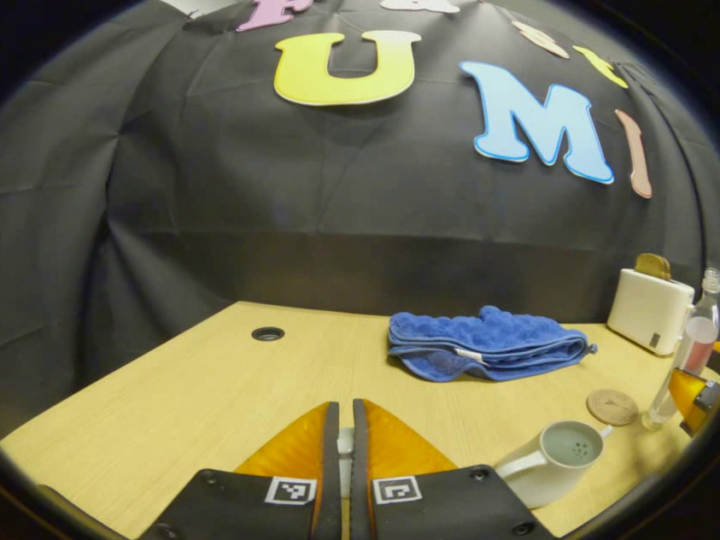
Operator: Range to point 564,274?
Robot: Estimated at 490mm.
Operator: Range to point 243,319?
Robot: Estimated at 497mm.
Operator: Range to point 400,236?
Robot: Estimated at 516mm.
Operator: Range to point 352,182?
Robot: Estimated at 504mm.
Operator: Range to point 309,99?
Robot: Estimated at 460mm.
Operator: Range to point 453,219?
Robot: Estimated at 500mm.
